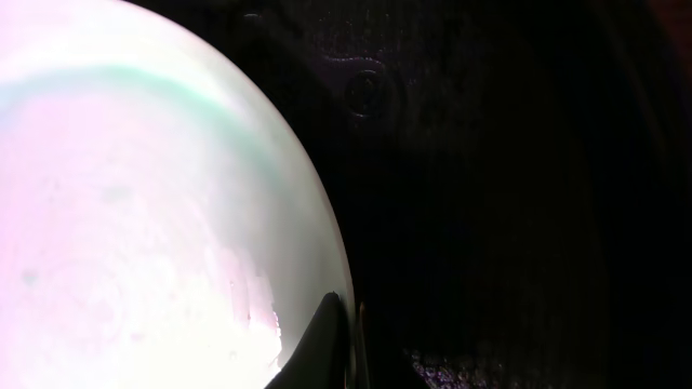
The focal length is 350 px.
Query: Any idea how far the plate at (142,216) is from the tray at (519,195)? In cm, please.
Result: Approximately 11.5 centimetres
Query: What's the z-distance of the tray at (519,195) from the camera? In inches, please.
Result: Approximately 3.7 inches
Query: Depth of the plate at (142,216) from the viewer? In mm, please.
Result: Approximately 114 millimetres
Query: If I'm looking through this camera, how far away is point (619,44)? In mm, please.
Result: Approximately 90 millimetres
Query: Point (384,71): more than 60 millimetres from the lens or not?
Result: Yes
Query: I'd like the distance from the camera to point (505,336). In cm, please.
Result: Approximately 9.7 centimetres
